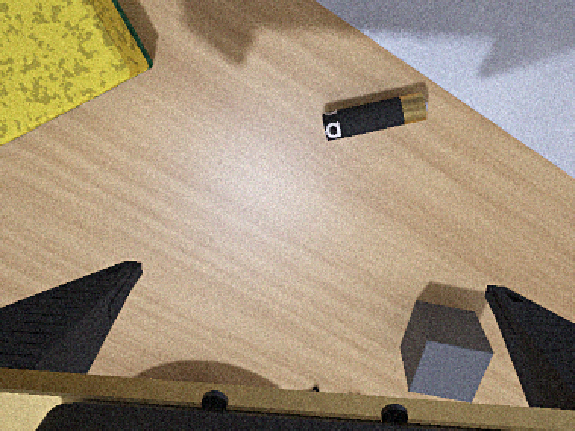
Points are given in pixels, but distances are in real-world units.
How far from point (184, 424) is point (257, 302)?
0.213 metres

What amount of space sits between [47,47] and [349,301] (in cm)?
20.6

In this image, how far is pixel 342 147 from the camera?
249 mm

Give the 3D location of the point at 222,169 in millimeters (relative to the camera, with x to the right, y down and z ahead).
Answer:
(-35, -25, 260)

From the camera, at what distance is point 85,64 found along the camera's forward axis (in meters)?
0.208

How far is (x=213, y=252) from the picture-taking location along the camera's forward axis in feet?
0.929

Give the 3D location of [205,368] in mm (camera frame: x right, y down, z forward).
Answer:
(-54, 100, 322)

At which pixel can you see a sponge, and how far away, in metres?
(23, 46), 0.207 metres

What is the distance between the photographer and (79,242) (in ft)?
0.942

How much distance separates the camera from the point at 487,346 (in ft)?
0.845

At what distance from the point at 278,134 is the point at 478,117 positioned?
103mm

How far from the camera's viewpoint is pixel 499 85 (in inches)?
9.00

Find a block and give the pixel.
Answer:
(445, 351)

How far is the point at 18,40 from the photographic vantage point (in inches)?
8.10

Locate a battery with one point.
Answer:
[375,116]

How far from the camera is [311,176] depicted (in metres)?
0.257
